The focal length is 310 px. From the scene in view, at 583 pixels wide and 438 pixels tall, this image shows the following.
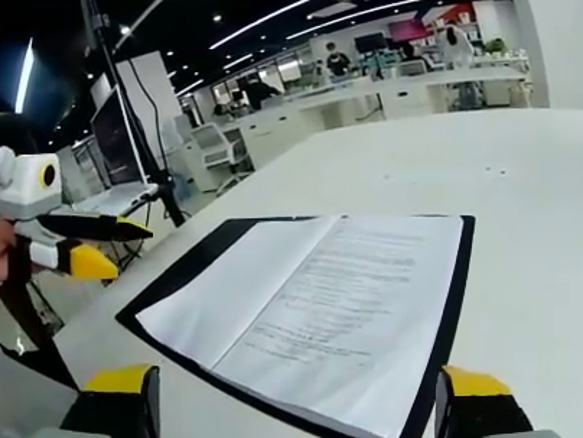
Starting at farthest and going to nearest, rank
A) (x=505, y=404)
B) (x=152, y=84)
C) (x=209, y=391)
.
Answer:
(x=152, y=84)
(x=209, y=391)
(x=505, y=404)

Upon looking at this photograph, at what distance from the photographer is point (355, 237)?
0.397 metres

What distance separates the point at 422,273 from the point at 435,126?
0.678 m

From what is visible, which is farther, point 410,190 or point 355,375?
point 410,190

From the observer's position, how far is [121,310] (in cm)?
45.2

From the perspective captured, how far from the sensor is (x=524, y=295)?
0.713ft

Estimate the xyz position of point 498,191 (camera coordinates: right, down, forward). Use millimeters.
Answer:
(316, -48, 388)

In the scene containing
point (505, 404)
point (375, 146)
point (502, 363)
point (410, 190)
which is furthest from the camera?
point (375, 146)

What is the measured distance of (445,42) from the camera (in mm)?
3465

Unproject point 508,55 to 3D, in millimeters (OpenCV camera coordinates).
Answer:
(3856, -3021, 3842)

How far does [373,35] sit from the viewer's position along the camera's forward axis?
5.028 meters

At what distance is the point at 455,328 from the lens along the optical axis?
223 millimetres

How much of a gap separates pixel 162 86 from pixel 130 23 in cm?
139.6

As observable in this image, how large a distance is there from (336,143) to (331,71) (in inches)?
202.57

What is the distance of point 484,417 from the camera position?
0.080 metres

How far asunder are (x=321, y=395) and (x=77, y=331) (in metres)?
0.488

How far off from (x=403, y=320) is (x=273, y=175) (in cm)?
65.7

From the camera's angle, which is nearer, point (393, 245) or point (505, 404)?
point (505, 404)

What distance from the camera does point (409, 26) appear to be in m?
4.103

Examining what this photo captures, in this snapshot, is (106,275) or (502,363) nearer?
(502,363)

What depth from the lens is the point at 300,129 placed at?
272.6cm

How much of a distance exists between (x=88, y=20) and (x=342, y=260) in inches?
22.69

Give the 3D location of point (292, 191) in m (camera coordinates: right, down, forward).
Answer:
(0.002, -0.061, 0.680)
